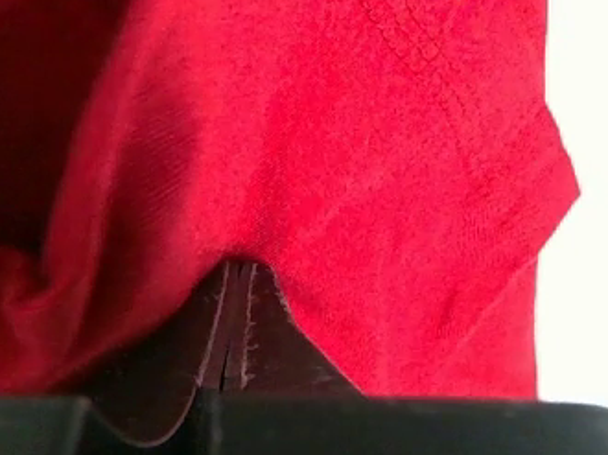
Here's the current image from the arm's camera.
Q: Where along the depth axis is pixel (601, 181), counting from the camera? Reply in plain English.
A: Seen from the camera, pixel (601, 181) lies at a depth of 9.4 inches.
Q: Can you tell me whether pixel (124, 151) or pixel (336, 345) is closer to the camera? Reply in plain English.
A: Of pixel (124, 151) and pixel (336, 345), the lower depth value goes to pixel (124, 151).
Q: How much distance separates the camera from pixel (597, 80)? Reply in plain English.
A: The photo places pixel (597, 80) at a depth of 8.1 inches.
